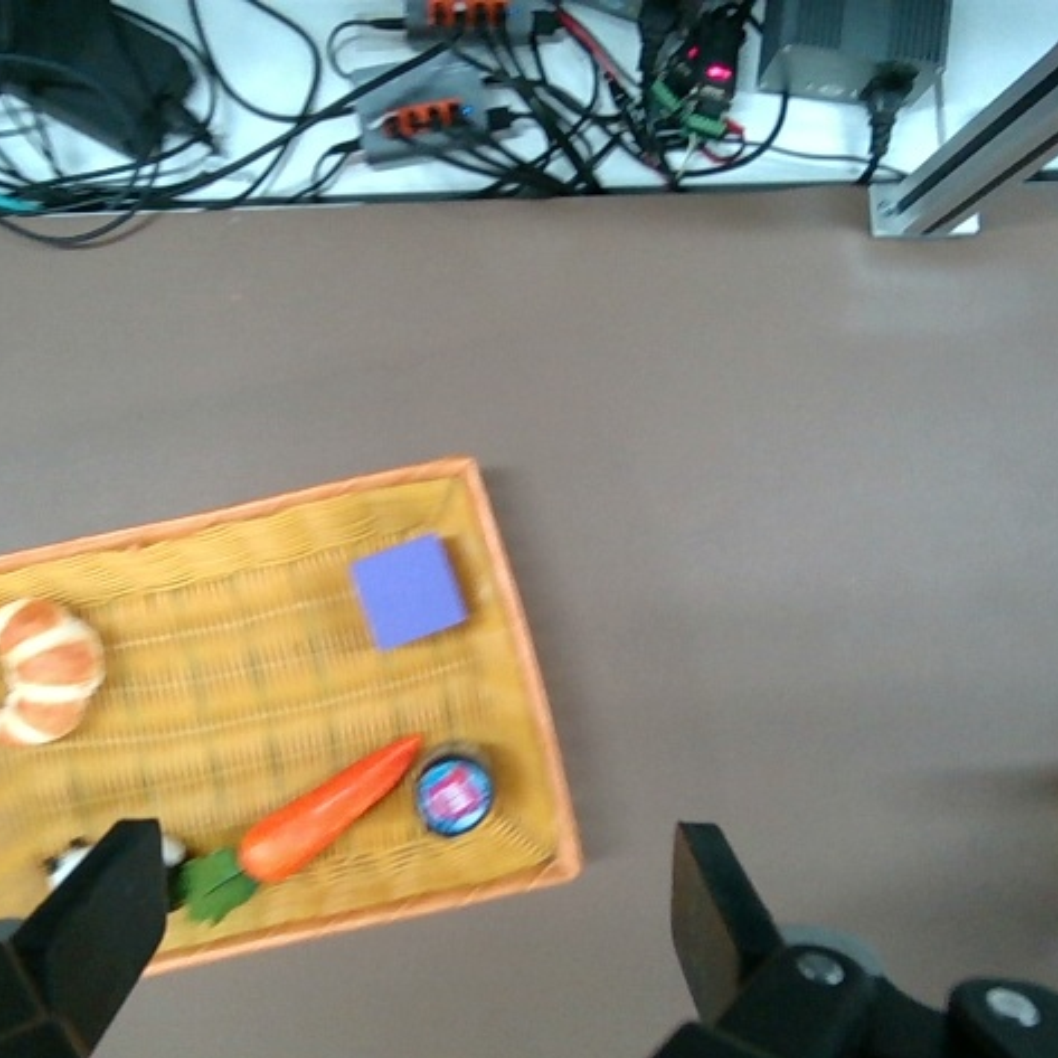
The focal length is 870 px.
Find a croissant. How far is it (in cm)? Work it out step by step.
Pixel: (50, 649)
Edges: (39, 599), (45, 742)
Span in the image = √((45 - 39)² + (742 - 599)²) = 143 px
True span ≈ 9.7 cm
Depth = focal length · true span / span in the image = 870 · 9.7 / 143 = 59.0 cm
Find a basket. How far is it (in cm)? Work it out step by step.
Pixel: (249, 687)
Edges: (183, 519), (276, 942)
Span in the image = √((276 - 183)² + (942 - 519)²) = 433 px
True span ≈ 28.3 cm
Depth = focal length · true span / span in the image = 870 · 28.3 / 433 = 56.9 cm
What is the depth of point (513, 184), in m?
0.646
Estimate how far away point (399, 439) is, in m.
0.635
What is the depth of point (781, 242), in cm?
65.0
